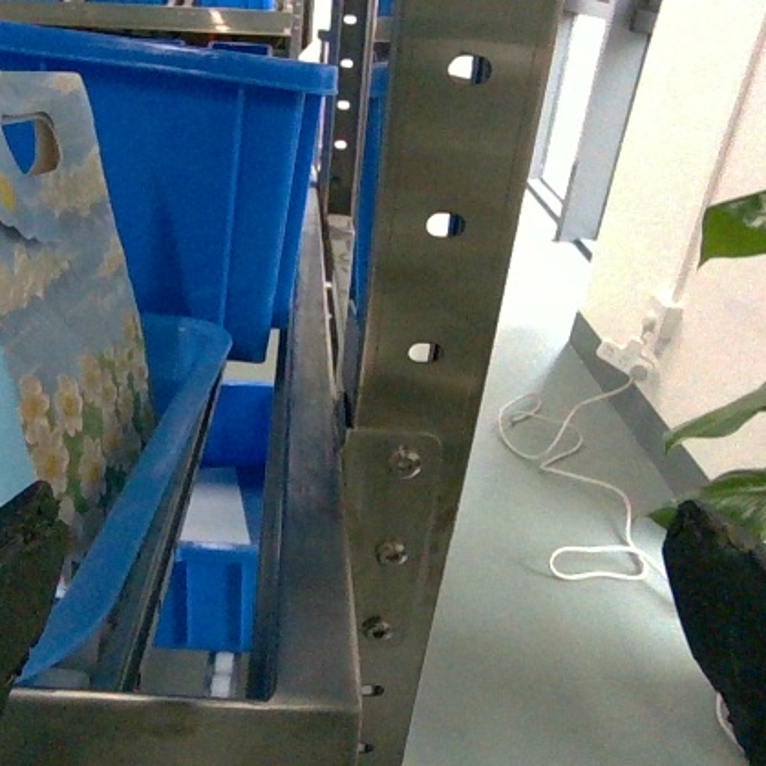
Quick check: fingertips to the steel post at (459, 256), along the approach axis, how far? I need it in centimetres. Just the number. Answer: 15.1
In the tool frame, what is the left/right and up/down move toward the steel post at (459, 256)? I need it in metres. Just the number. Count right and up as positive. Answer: (0.042, -0.026)
